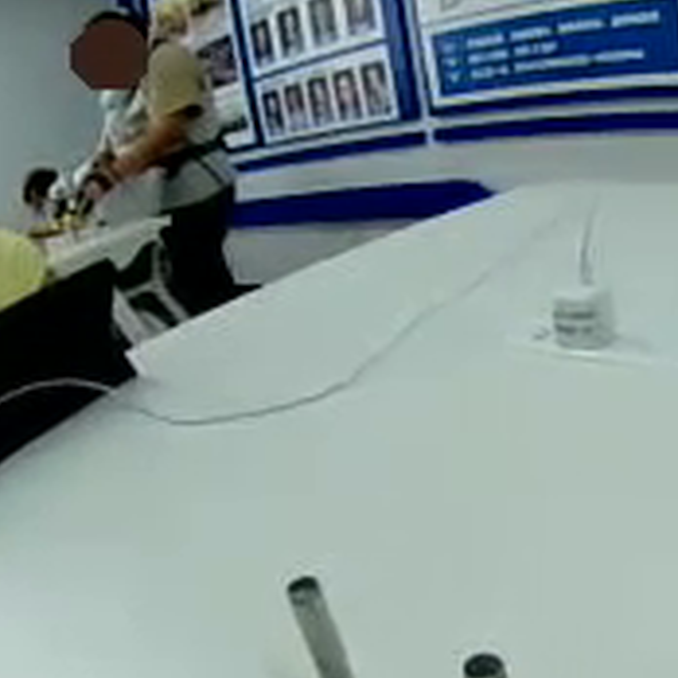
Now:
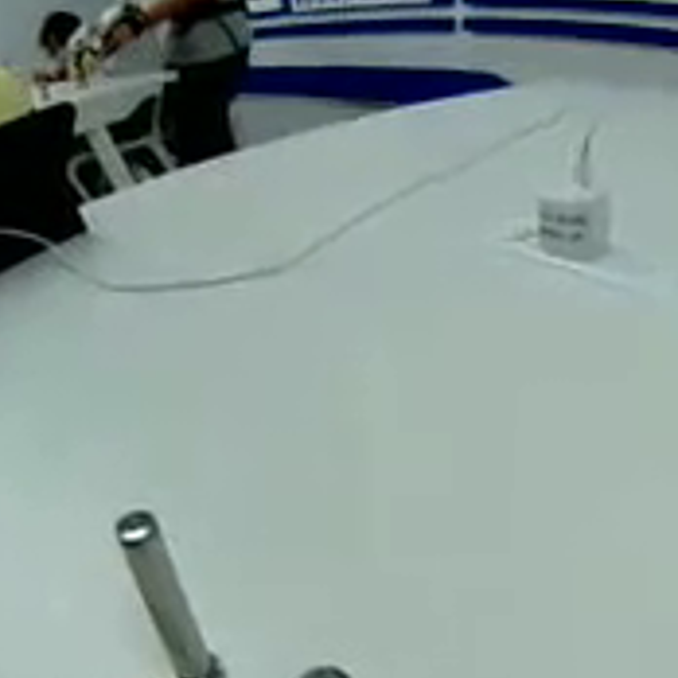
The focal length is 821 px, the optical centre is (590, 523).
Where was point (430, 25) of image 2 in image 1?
[402, 141]
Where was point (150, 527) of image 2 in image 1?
[313, 588]
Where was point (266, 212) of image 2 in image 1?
[304, 341]
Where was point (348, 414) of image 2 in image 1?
[428, 501]
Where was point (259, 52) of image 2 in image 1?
[243, 187]
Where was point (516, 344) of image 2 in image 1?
[556, 426]
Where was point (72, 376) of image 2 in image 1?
[167, 500]
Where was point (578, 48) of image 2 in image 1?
[547, 145]
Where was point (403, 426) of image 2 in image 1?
[477, 504]
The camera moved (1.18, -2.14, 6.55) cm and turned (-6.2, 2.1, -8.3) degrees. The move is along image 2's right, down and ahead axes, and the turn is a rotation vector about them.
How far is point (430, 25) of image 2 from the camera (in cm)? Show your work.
Same point in image 1: (402, 141)
Lens distortion: too large to triangulate
Depth by eye ~ 262.7 cm
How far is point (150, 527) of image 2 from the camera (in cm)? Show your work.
Same point in image 1: (313, 588)
Lens distortion: too large to triangulate
Depth by eye ~ 18.2 cm
